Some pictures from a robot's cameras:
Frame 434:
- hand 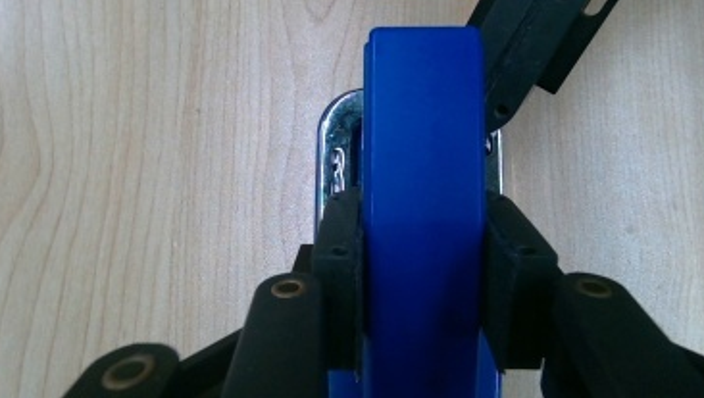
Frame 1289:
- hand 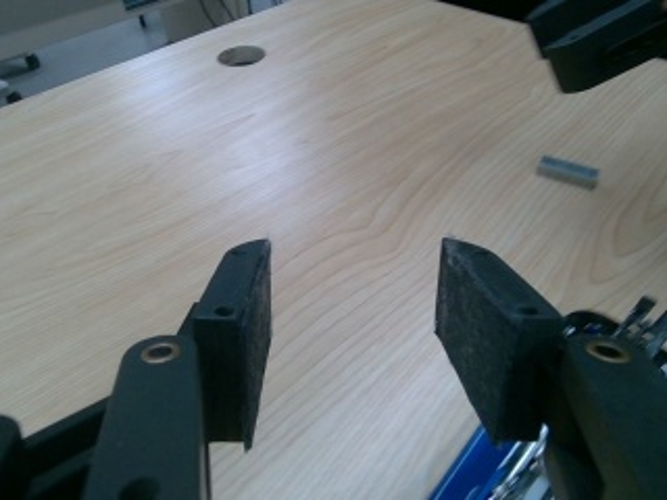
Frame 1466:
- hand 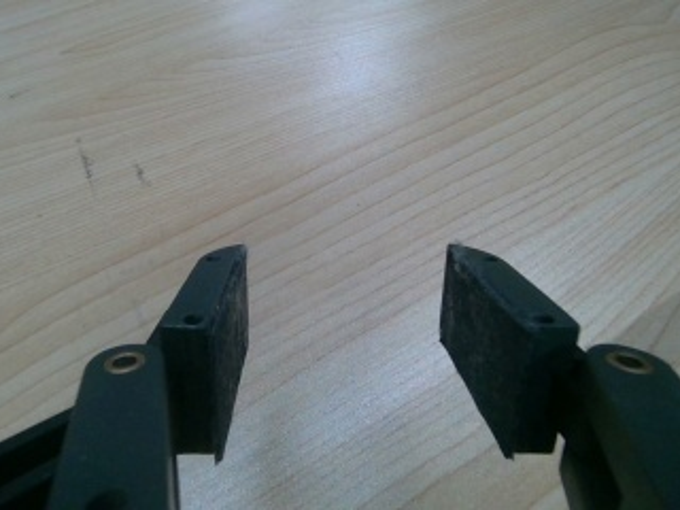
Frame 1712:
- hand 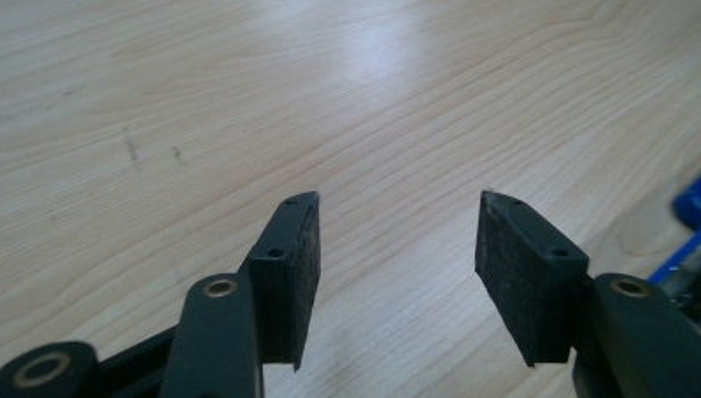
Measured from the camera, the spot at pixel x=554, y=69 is 23.3 cm away.
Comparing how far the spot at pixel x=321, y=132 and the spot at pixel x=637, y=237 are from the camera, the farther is the spot at pixel x=321, y=132.
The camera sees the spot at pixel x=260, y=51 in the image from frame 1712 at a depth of 25.8 cm.
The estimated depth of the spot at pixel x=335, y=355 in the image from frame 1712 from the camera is 14.3 cm.
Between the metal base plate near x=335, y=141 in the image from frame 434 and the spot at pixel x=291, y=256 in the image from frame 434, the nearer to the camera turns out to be the metal base plate near x=335, y=141 in the image from frame 434.
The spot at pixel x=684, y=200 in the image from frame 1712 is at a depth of 16.5 cm.
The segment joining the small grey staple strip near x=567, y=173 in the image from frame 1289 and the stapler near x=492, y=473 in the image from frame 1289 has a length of 21.1 cm.
